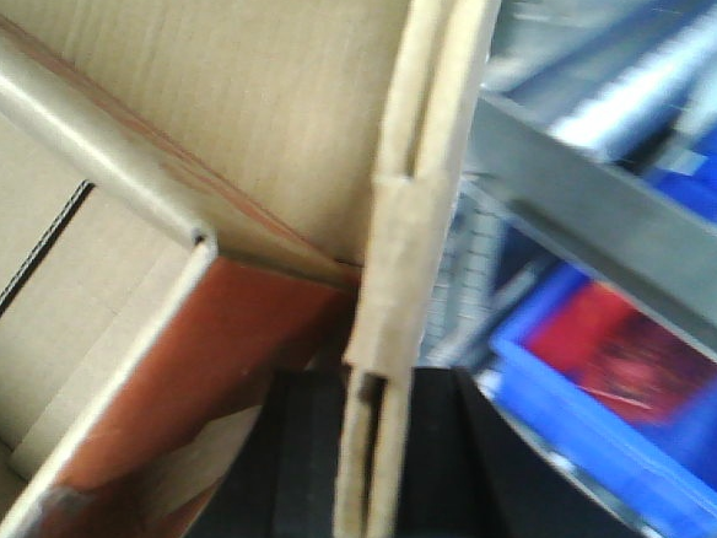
the depth at point [120, 209]? In inches, please. Digits only. Answer: 11.3
Which is further off, point [242, 183] or point [368, 258]? Answer: point [242, 183]
Depth to point [422, 100], please. In inches, please. Digits only. Answer: 3.1
Please report the distance between the lens and point [198, 296]. In inches, please. Digits only. Answer: 3.5
Work out how far point [406, 369] is from the camera's viewpoint. In inches, please. Digits only. Answer: 3.0
Report the depth value at point [278, 423]. In inches, please. Digits only. Answer: 3.6
